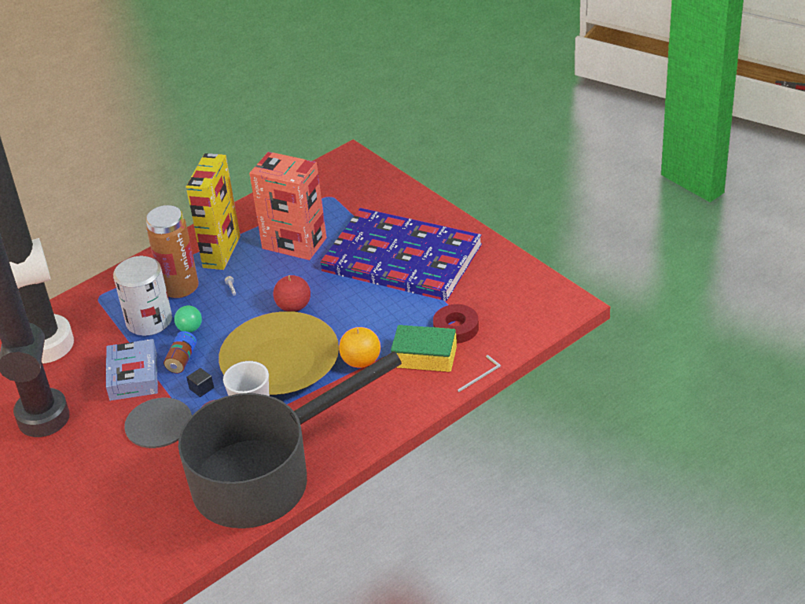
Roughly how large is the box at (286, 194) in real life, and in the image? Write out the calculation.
True span ~ 17.3 cm
Edges: (281, 154), (294, 255)
Span in the image = sqrt((294 - 281)**2 + (255 - 154)**2) = 102 px
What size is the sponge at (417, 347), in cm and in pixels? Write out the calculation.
True span ~ 9.6 cm
Edges: (392, 345), (455, 350)
Span in the image = sqrt((455 - 392)**2 + (350 - 345)**2) = 63 px
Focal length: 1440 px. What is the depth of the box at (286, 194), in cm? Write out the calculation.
Depth = focal length * true span / span in the image = 1440 * 17.3 / 102 = 244.2 cm
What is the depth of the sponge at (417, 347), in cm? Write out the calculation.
Depth = focal length * true span / span in the image = 1440 * 9.6 / 63 = 219.4 cm
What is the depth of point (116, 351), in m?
2.218
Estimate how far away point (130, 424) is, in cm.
213.6
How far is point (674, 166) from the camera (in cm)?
355.5
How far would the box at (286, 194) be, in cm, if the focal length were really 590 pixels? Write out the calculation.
Depth = focal length * true span / span in the image = 590 * 17.3 / 102 = 100.1 cm
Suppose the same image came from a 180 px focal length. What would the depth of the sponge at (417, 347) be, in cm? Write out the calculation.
Depth = focal length * true span / span in the image = 180 * 9.6 / 63 = 27.4 cm
